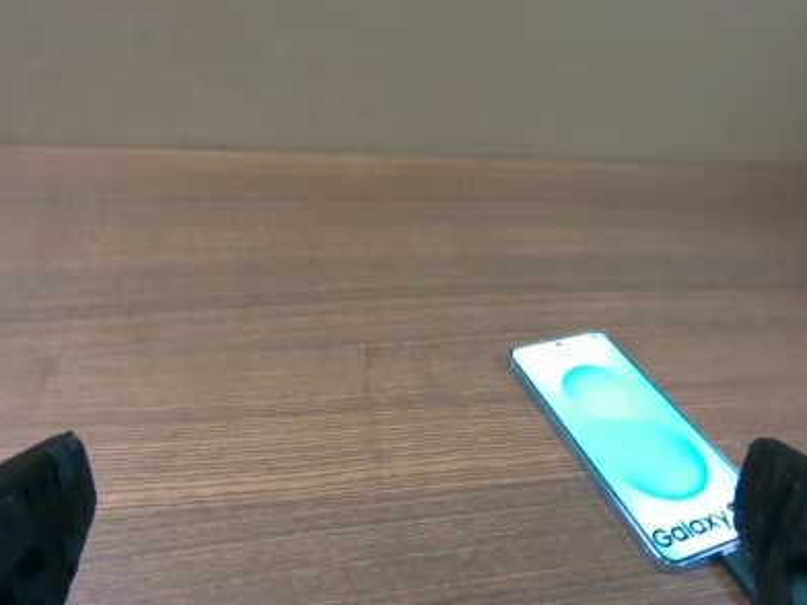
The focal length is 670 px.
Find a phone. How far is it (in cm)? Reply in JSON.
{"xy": [663, 478], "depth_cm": 31.5}
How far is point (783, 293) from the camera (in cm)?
49.2
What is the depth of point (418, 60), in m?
0.593
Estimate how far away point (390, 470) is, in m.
0.309
